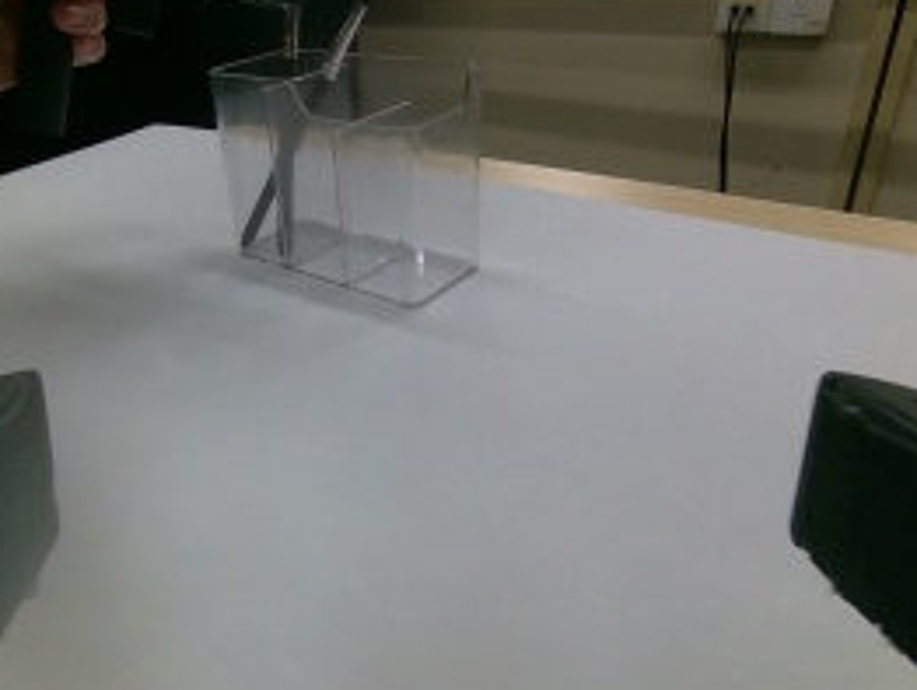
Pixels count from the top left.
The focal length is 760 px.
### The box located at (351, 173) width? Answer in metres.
0.129 metres

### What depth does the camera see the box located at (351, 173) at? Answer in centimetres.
34.0 centimetres

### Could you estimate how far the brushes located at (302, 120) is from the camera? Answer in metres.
0.345 metres

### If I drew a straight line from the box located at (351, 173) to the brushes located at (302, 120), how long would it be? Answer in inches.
1.3 inches

